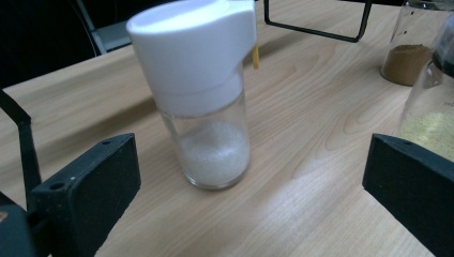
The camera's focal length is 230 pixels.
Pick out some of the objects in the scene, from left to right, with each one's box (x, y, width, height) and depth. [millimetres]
black metal wire frame: [0, 89, 42, 124], 227 mm
white-lidded glass jar: [126, 0, 130, 190], 111 mm
glass spice jar: [161, 91, 90, 99], 155 mm
black metal wire frame: [263, 0, 110, 43], 339 mm

